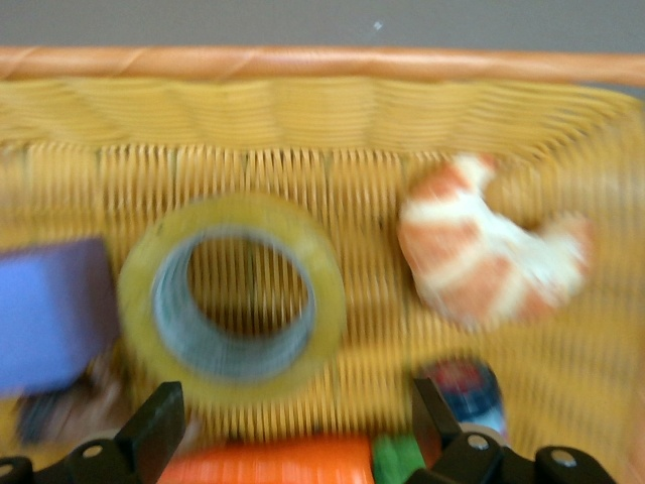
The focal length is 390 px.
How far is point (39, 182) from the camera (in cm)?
21.8
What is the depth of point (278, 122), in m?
0.192
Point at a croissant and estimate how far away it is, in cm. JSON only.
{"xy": [485, 272], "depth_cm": 19.0}
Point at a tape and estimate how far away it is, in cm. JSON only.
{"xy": [223, 368], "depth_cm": 20.4}
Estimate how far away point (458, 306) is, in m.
0.197
